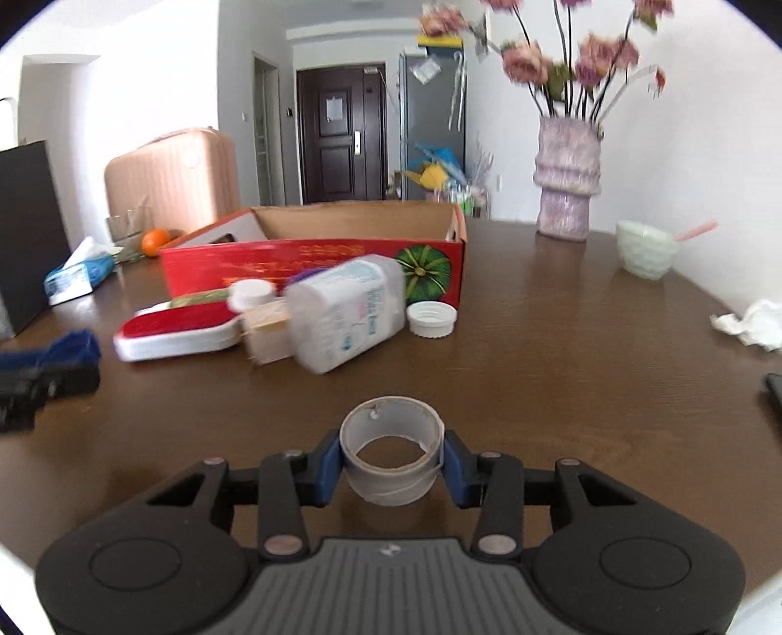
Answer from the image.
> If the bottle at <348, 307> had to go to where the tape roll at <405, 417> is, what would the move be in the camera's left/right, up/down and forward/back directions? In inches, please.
Right by 1.4in, down by 2.3in and back by 3.5in.
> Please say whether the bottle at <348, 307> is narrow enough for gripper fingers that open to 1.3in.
Nope.
